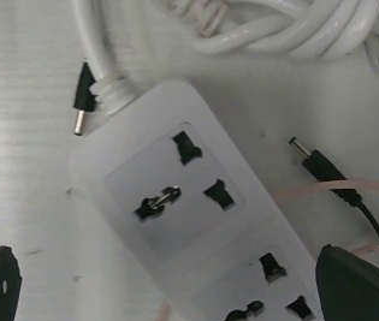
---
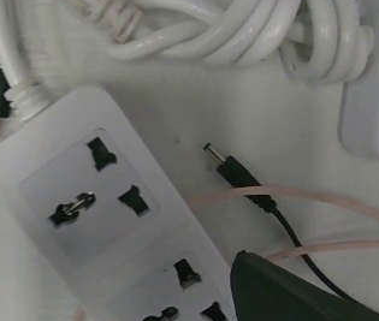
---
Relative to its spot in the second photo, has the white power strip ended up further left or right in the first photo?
right
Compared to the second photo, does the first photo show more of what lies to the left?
yes
